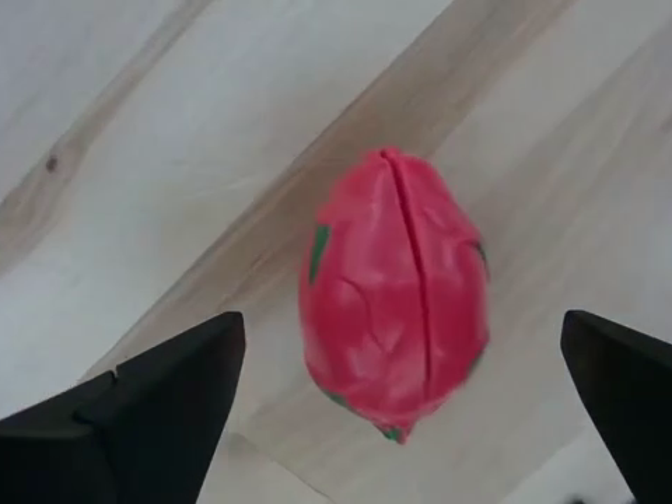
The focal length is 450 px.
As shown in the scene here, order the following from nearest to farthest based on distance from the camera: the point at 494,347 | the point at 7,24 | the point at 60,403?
the point at 60,403, the point at 7,24, the point at 494,347

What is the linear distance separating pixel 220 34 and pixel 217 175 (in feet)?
0.120

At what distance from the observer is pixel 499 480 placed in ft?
0.530

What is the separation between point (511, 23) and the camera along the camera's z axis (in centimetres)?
12.3

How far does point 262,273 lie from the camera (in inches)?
5.39

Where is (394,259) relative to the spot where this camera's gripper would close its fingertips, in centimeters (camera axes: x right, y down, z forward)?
(-0.5, -1.9, -1.2)

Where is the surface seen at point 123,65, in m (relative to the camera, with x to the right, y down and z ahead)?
(-0.055, -0.048, 0.121)

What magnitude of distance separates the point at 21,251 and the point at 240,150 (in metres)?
0.067

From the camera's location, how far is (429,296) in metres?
0.095

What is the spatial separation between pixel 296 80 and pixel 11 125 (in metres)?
0.075

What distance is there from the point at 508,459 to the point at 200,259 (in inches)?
5.04

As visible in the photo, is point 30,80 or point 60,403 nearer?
point 60,403

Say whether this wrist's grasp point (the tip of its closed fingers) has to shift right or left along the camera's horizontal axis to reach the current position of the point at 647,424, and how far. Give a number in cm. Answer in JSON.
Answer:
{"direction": "right", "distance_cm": 3.7}

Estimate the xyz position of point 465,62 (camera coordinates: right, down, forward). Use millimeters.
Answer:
(36, -53, 125)

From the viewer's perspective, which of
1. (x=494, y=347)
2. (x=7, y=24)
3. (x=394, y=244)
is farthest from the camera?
(x=494, y=347)

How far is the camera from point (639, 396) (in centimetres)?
7.7

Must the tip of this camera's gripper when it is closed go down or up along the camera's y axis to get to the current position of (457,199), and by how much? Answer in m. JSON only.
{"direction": "up", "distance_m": 0.036}

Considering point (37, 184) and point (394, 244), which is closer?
point (394, 244)

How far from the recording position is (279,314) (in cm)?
14.0

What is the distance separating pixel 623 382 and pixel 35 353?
0.154 m

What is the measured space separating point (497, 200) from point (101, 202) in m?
0.114

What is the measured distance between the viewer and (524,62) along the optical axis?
0.126 meters

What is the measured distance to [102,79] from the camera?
12.2cm

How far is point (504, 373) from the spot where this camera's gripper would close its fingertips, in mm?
62

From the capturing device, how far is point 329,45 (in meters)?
0.122

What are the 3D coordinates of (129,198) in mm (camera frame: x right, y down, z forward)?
(-57, -15, 129)

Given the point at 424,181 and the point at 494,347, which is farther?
the point at 494,347
